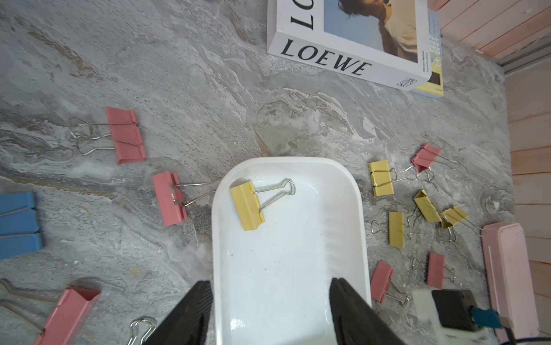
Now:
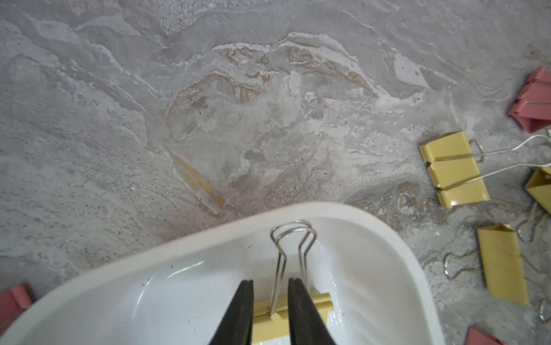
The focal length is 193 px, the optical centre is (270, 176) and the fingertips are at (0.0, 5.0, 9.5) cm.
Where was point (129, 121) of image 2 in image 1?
[239, 110]
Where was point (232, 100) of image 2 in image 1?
[287, 115]
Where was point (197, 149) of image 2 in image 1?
[267, 133]
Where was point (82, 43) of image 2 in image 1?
[225, 67]
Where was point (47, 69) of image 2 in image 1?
[207, 74]
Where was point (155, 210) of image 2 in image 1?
[242, 157]
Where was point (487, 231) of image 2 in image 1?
[392, 212]
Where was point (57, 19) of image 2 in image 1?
[216, 52]
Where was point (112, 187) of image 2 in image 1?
[225, 139]
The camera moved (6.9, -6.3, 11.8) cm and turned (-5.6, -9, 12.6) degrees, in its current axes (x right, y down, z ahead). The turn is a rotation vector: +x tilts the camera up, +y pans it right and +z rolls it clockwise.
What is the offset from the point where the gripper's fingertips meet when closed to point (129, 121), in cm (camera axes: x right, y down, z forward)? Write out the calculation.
In image 1: (239, 110)
Lens distortion: small
With the camera's turn undone = (239, 110) rotated by (5.6, 9, -12.6) degrees = (253, 95)
Shift in x = 253 − 129 = 124 px
Pixels from centre = 253 − 270 = -17 px
Depth = (focal length × move right − pixels from centre × move ahead) / shift = (193 × 6.9 − (-17) × 11.8) / 124 = (1331.7 − (-200.6)) / 124 = 1532.3 / 124 = 12.4 cm
Right of the camera ≈ -9.1 cm
Down from the camera ≈ -3.3 cm
From the fingertips = (right, down, depth) − fingertips = (-9.1, -3.3, 12.4) − (0.0, 5.0, 9.5) = (-9.1, -8.3, 2.9) cm
If I closed now, would that point be between the fingertips? no
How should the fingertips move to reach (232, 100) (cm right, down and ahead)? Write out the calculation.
In image 1: (287, 115)
Lens distortion: small
With the camera's turn undone = (287, 115) rotated by (5.6, 9, -12.6) degrees = (302, 86)
Shift in x = 302 − 232 = 70 px
Pixels from centre = 302 − 270 = 32 px
Depth = (focal length × move right − pixels from centre × move ahead) / shift = (193 × 6.9 − 32 × 11.8) / 70 = (1331.7 − 377.6) / 70 = 954.1 / 70 = 13.6 cm
Right of the camera ≈ -2.7 cm
Down from the camera ≈ -5.0 cm
From the fingertips = (right, down, depth) − fingertips = (-2.7, -5.0, 13.6) − (0.0, 5.0, 9.5) = (-2.7, -10.0, 4.1) cm
If I closed now, would that point be between the fingertips? no
